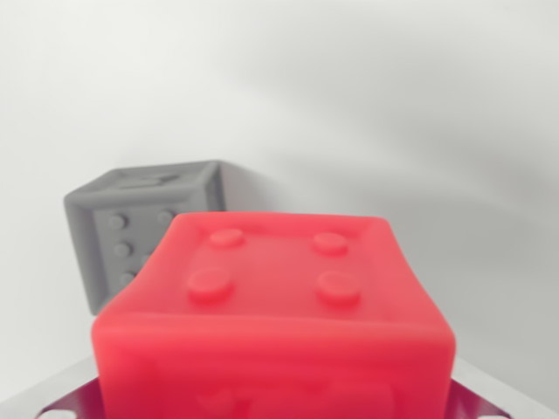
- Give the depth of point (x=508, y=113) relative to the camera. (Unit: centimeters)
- 21.7 centimeters
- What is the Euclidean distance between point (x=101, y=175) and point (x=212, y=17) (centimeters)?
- 9.1 centimeters
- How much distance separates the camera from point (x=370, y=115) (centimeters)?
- 21.8 centimeters
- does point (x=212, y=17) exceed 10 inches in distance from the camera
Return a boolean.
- False
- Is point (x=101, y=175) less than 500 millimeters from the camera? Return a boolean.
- True
